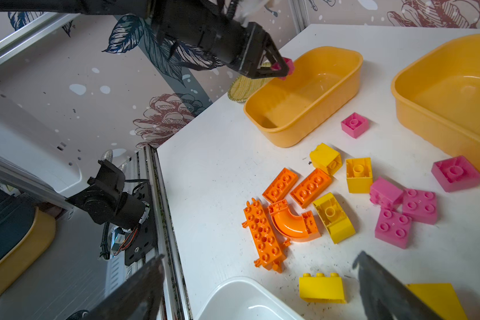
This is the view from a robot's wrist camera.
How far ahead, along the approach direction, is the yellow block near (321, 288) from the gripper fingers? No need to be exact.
About 7 centimetres.

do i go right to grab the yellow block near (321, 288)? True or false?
True.

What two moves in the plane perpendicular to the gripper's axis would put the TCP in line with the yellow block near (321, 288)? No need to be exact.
Right by 7 centimetres, down by 13 centimetres.

